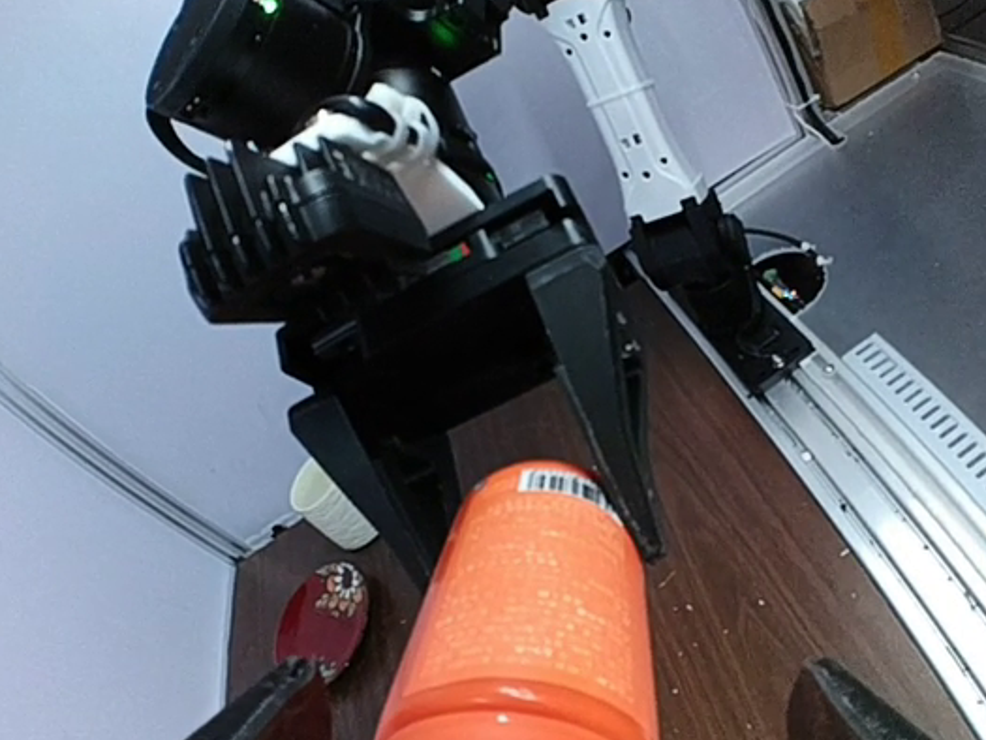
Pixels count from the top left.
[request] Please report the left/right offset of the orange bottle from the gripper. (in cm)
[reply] 0.6 left
